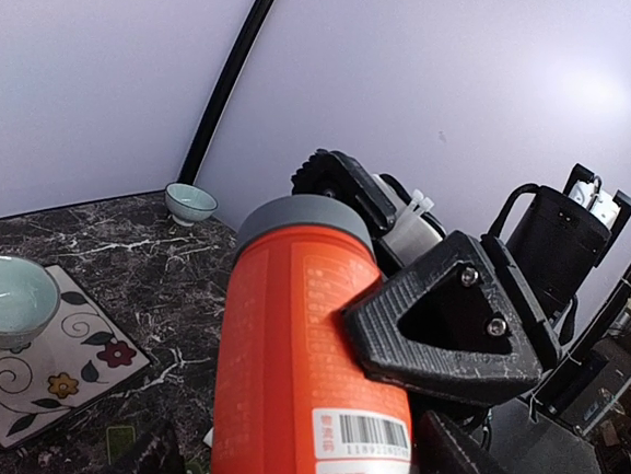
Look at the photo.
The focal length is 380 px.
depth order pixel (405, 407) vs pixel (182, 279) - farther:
pixel (182, 279)
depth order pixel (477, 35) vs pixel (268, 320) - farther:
pixel (477, 35)
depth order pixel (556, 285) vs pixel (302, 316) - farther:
pixel (556, 285)
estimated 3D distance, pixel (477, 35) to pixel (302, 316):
76.9 centimetres
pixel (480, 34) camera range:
63.5 centimetres
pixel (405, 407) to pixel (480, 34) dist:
77.4 centimetres
